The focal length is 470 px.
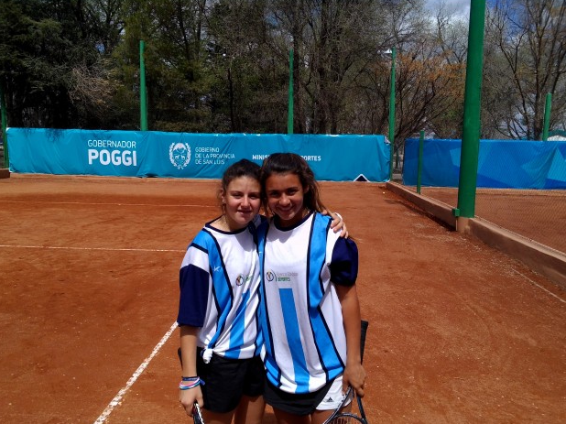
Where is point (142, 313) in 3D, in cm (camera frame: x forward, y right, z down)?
(464, -139, 101)

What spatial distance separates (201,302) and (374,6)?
97.6 ft

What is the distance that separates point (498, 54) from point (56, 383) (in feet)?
131

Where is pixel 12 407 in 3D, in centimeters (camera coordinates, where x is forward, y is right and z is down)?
(300, -173, 125)

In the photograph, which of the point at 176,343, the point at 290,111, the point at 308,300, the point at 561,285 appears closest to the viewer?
the point at 308,300

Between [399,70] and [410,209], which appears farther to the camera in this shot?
[399,70]

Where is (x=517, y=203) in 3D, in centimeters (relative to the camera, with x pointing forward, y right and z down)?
(1371, 686, -24)

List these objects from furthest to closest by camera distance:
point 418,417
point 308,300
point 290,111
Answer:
point 290,111, point 418,417, point 308,300

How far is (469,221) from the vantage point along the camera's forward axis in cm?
915

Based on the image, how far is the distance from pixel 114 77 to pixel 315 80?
13.6 m

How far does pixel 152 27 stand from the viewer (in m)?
32.7

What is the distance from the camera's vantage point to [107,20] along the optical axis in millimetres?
38765

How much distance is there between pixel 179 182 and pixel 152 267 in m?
14.2

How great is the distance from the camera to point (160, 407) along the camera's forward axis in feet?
9.91

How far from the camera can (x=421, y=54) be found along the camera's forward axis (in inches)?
1086

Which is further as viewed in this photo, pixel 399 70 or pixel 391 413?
pixel 399 70

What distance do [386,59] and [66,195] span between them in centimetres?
2065

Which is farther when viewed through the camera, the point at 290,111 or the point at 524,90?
the point at 524,90

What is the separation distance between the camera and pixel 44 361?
3.62m

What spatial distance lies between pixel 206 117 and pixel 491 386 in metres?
32.7

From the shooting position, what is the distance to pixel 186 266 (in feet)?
6.04

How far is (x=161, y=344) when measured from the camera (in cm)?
394

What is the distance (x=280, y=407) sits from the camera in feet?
6.29
